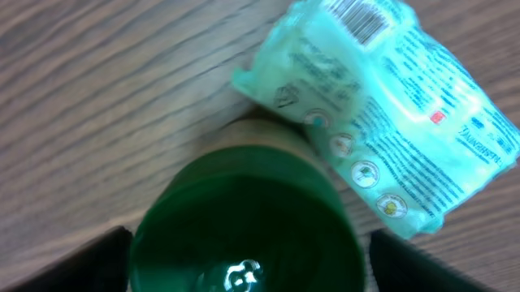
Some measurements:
Does hugging the right side of the frame give more or less clearance from the mint-green packet at x=353, y=73 than hugging the left side?
Answer:
less
If this image were projected onto a see-through screen, is the mint-green packet at x=353, y=73 on the left or right for viewers on the projector's side?
Answer:
right
